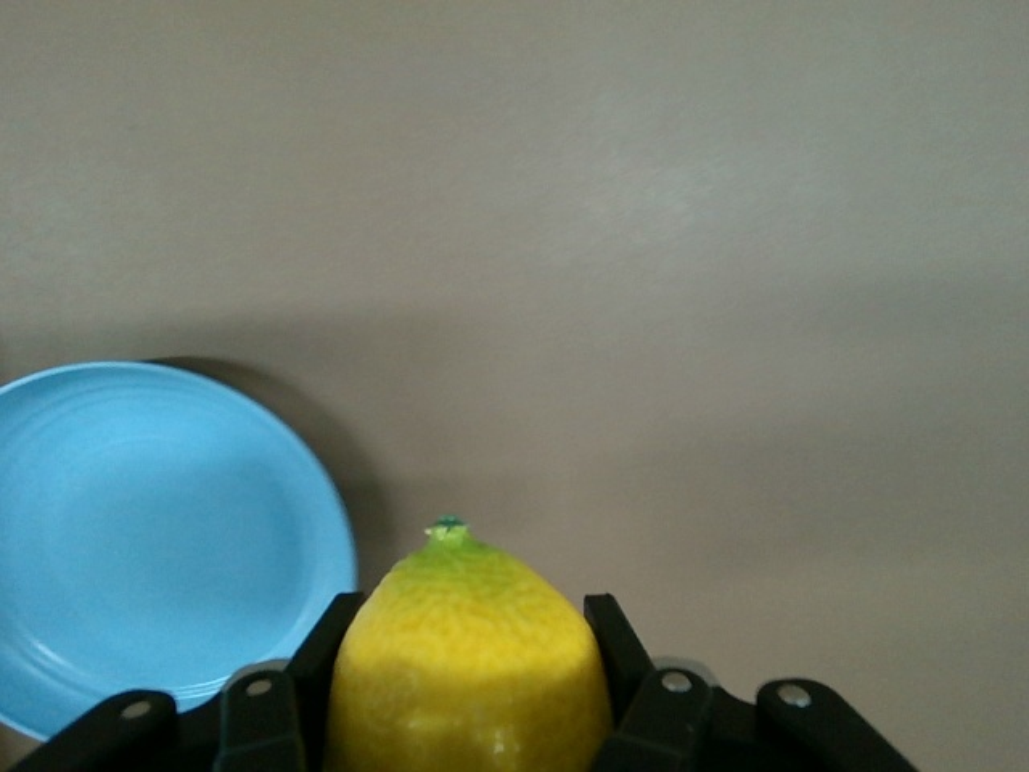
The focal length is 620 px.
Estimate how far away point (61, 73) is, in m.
0.267
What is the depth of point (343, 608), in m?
0.145
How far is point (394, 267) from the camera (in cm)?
29.6
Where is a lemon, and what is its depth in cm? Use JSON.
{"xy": [470, 671], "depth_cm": 10.9}
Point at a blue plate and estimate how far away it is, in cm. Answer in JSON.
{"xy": [177, 542], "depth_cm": 30.4}
